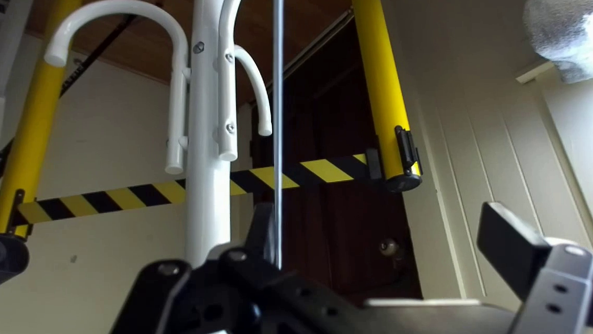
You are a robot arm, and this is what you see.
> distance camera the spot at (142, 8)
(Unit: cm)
41 cm
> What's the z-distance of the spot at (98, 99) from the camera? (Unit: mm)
1809 mm
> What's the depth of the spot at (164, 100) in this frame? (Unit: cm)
203 cm
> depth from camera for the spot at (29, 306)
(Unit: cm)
137 cm
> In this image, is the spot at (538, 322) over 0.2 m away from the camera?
No
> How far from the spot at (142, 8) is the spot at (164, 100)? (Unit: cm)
171 cm
